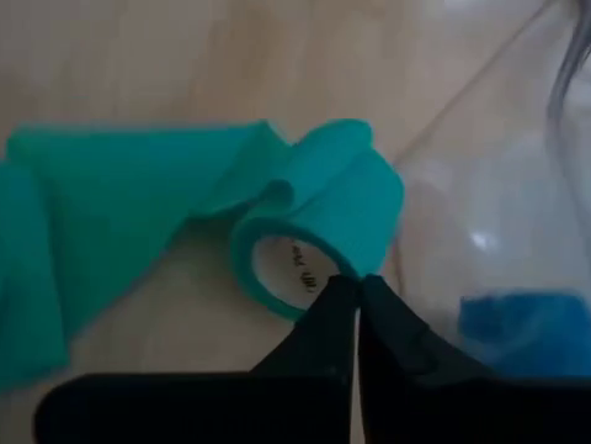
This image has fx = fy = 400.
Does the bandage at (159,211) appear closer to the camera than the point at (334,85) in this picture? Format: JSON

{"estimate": true}

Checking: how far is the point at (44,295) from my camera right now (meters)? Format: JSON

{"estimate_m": 0.104}

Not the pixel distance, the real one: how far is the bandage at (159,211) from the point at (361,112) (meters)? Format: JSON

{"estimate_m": 0.117}

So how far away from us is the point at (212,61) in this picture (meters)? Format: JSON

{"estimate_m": 0.171}

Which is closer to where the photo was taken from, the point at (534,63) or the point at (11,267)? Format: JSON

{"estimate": "point at (11,267)"}

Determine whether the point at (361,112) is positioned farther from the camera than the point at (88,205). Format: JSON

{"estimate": true}

